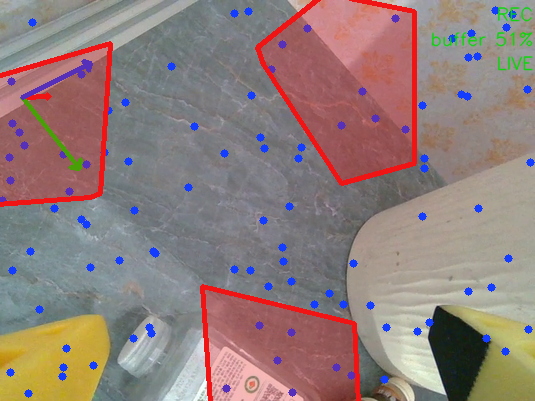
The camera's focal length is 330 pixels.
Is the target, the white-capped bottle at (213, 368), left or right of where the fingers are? left
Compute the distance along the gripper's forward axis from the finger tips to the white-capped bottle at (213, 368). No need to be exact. 0.09 m
